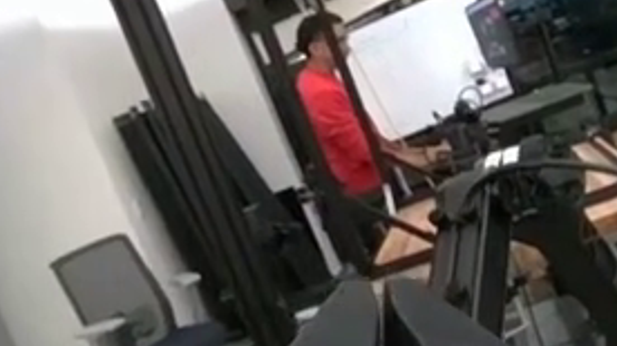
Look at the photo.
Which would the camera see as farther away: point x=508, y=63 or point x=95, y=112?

Point x=95, y=112.

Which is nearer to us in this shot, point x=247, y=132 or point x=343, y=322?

Point x=343, y=322.

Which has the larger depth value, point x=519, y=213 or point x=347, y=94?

Point x=347, y=94.

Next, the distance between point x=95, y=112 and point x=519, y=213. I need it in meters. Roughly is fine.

4.1 m.

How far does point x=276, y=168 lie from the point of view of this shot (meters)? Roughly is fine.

4.5 m.

